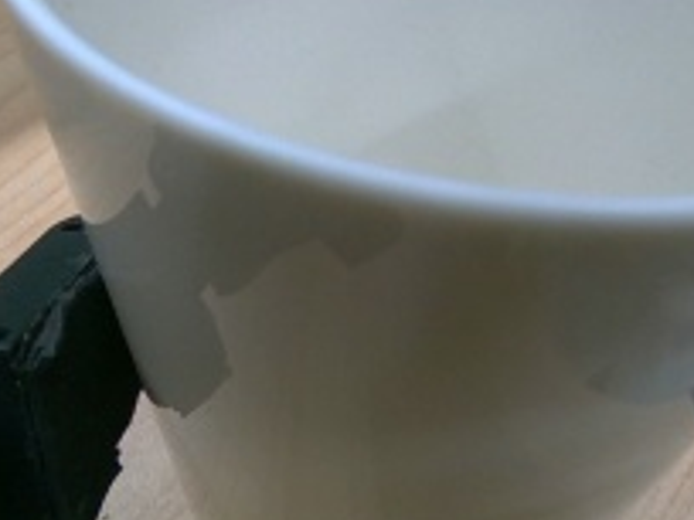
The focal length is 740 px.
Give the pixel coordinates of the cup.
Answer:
(491, 202)

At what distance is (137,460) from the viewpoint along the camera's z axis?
13.5 centimetres

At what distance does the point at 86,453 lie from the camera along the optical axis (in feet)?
0.266

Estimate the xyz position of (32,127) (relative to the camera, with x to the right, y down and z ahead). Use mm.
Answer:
(-83, -35, 196)

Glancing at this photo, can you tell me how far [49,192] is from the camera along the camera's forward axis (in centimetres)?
18.0

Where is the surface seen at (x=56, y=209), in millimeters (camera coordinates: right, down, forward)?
(-69, -12, 177)

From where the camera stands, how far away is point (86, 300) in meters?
0.081

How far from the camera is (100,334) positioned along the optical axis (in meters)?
0.084

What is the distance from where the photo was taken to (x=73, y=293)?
0.079 m

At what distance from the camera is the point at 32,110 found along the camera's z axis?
0.656 feet

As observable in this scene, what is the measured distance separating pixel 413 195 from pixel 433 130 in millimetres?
72

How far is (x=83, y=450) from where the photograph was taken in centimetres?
8.0
